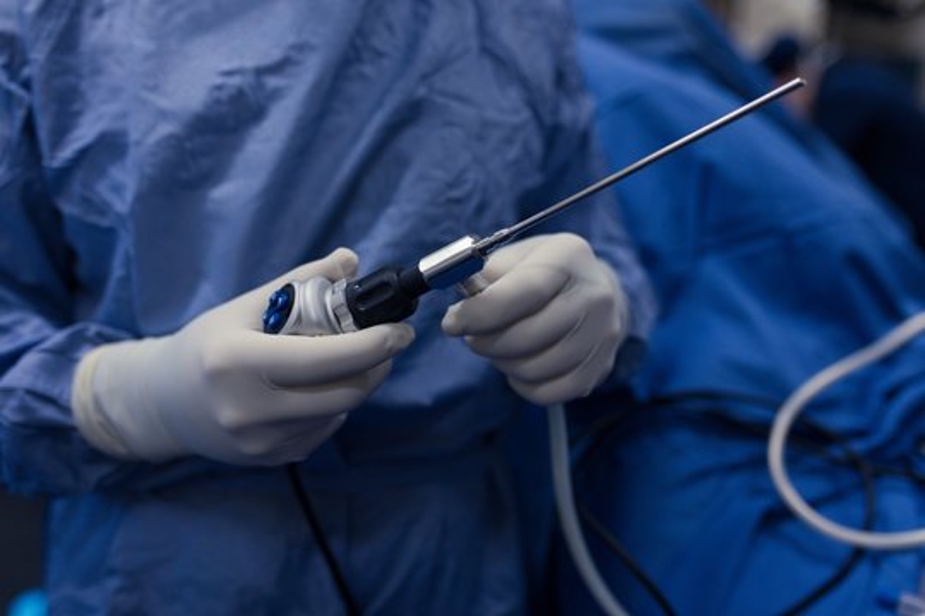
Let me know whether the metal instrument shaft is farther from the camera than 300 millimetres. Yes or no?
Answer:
Yes.
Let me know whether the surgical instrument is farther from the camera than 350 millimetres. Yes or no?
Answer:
Yes.
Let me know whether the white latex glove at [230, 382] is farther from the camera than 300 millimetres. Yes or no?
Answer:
Yes.
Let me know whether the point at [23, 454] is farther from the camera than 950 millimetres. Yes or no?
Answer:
No.
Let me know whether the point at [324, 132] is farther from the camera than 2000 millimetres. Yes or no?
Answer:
No.
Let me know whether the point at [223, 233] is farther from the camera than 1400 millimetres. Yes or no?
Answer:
No.
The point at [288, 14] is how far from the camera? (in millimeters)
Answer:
~759 millimetres.
